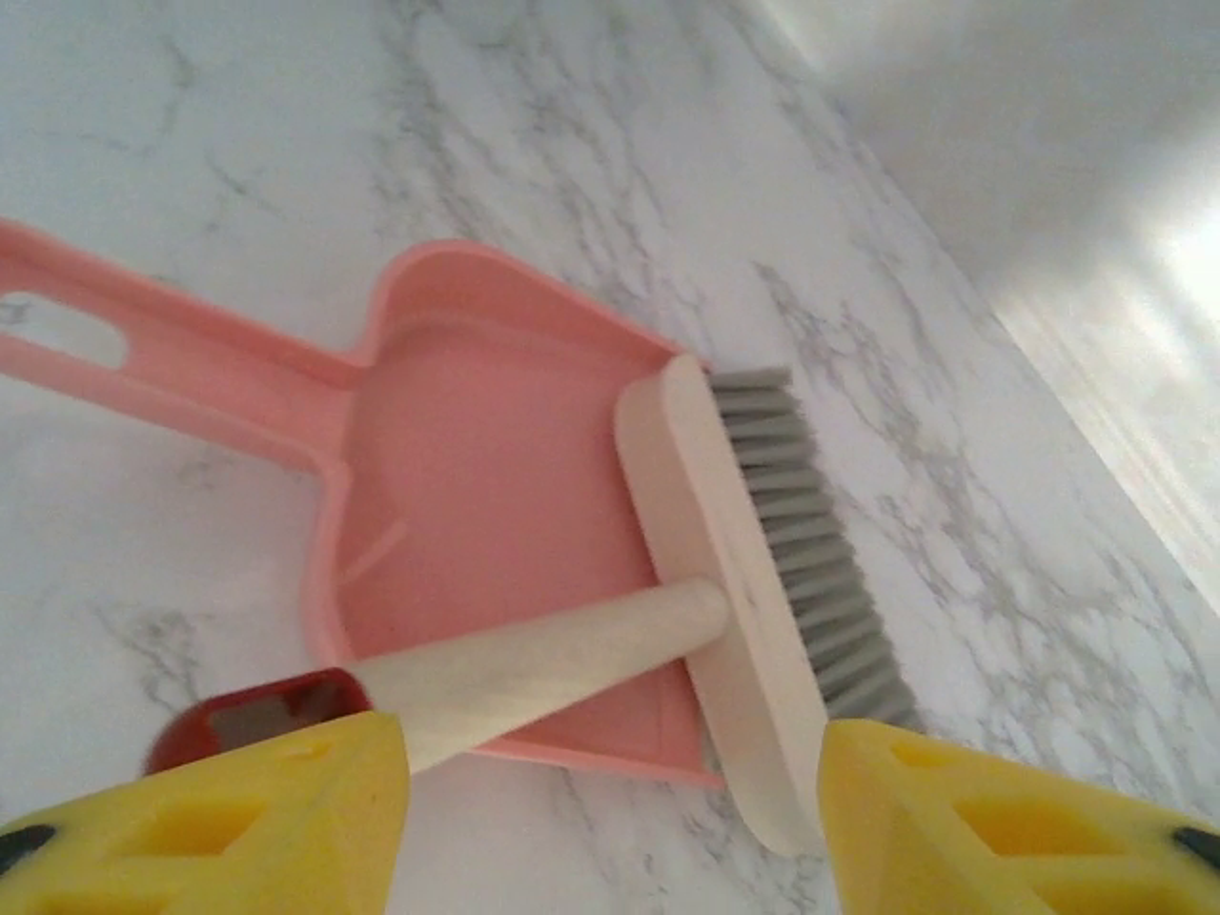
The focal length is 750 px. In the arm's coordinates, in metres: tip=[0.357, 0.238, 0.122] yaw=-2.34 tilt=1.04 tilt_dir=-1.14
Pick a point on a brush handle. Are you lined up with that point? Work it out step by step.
Brush handle: pixel (464, 691)
Where the gripper would land if it went straight down: (372, 808)
Gap right in the image ≈ 0.002 m
Gap up in the image ≈ 0.019 m
Image right, in the arm's axes = (cos(yaw), sin(yaw)) = (cos(-2.34), sin(-2.34)) = (-0.696, -0.718)
Image up, in the arm's axes = (-sin(yaw), cos(yaw)) = (0.718, -0.696)
Move = gap right × image right + gap up × image up = 0.002 × (-0.696, -0.718) + 0.019 × (0.718, -0.696) = (0.012, -0.015) m
New position = tip + move = (0.357, 0.238) + (0.012, -0.015) = (0.369, 0.223) m
Distance to move = √(0.012² + (-0.015)²) = 0.019 m
Lined up (within 0.02 m)? 0.019 < 0.02, so yes
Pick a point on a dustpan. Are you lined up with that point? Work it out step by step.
Dustpan: pixel (454, 439)
Where the gripper would land if it went straight down: (372, 808)
Gap right in the image ≈ 0.007 m
Gap up in the image ≈ 0.099 m
Image right, in the arm's axes = (cos(yaw), sin(yaw)) = (cos(-2.34), sin(-2.34)) = (-0.696, -0.718)
Image up, in the arm's axes = (-sin(yaw), cos(yaw)) = (0.718, -0.696)
Move = gap right × image right + gap up × image up = 0.007 × (-0.696, -0.718) + 0.099 × (0.718, -0.696) = (0.066, -0.074) m
New position = tip + move = (0.357, 0.238) + (0.066, -0.074) = (0.423, 0.164) m
Distance to move = √(0.066² + (-0.074)²) = 0.099 m
Lined up (within 0.02 m)? 0.099 ≥ 0.02, so no
